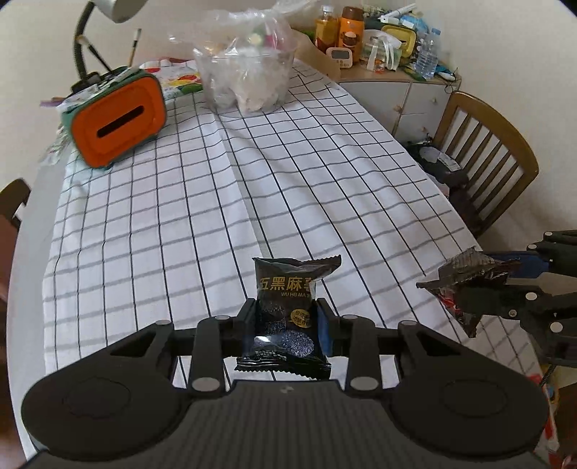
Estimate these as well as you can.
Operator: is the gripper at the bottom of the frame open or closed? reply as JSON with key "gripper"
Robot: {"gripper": "closed"}
Operator: In this picture, how far from the camera is the spot at (x=445, y=315)?
Robot: Approximately 30.6 centimeters.
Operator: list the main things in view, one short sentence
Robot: A table with a checked cloth, a dark shiny packet in a black gripper, another robot arm with a packet, an orange and green box, a clear bin, a wooden chair and a cabinet with bottles on it.
Operator: What's nearer the camera in this picture, the checked tablecloth located at (x=224, y=188) or the wooden chair located at (x=490, y=152)?
Robot: The checked tablecloth.
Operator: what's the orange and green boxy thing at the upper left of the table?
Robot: looks like a small radio or speaker
